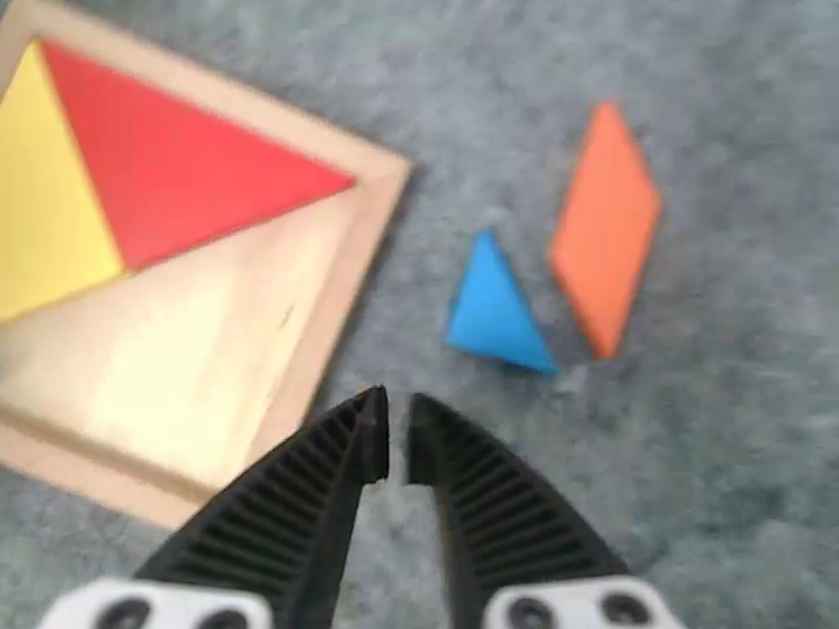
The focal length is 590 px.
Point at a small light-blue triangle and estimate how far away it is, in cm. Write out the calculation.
Pixel: (494, 308)
Edges: (449, 332), (525, 298)
Size in pixels = √((525 - 449)² + (332 - 298)²) = 83 px
Physical size ≈ 2.5 cm
Depth = focal length · physical size / size in pixels = 590 · 2.5 / 83 = 17.8 cm
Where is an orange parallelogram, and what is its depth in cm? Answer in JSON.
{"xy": [606, 223], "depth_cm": 17.2}
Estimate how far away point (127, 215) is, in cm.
16.5
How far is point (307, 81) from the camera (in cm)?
17.7
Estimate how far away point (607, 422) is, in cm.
18.3
